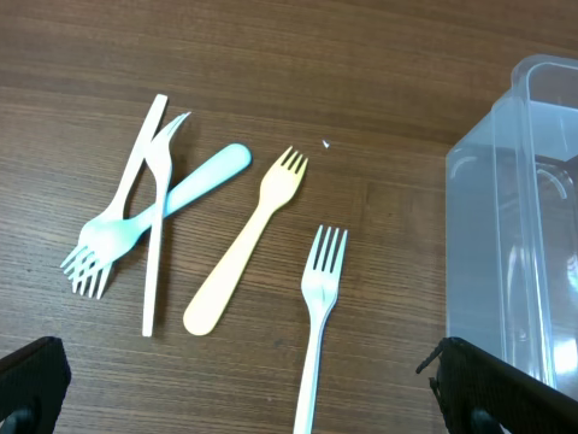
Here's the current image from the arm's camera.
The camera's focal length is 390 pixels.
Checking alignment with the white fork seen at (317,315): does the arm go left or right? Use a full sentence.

To center on the white fork seen at (317,315), the arm must translate right.

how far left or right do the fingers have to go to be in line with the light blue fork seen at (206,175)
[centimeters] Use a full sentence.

I need to move sideways to line up with the light blue fork seen at (206,175), and the move is 3.6 centimeters to the left.

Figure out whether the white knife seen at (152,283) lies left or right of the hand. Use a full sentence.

With the gripper as reference, the white knife seen at (152,283) sits to the left.

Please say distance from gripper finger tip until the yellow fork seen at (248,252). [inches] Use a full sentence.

The straight-line distance between the gripper tips and the yellow fork seen at (248,252) is 7.4 inches.

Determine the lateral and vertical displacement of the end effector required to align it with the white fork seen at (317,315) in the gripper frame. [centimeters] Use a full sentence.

The alignment correction needed for the white fork seen at (317,315) in gripper coordinates is 4.4 centimeters to the right and 10.8 centimeters down.

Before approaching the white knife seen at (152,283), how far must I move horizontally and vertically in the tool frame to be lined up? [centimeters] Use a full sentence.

The in-plane displacement from the gripper axis to the white knife seen at (152,283) amounts to 6.9 centimeters to the left and 8.5 centimeters down.

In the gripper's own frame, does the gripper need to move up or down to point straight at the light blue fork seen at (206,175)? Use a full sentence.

In the tool frame, pointing straight at the light blue fork seen at (206,175) requires the gripper to move down.

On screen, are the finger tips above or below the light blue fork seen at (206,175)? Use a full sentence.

In the camera image, the finger tips are below the light blue fork seen at (206,175).

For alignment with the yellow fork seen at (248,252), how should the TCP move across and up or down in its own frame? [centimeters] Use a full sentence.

To center the yellow fork seen at (248,252) on the tool axis, the gripper moves 0.4 centimeters to the left and 7.5 centimeters down.

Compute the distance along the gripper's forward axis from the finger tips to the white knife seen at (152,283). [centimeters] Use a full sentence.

The white knife seen at (152,283) lies ahead of the gripper tips, along the gripper axis, by 14.8 centimeters.

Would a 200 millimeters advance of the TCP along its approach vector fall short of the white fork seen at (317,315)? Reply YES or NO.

NO.

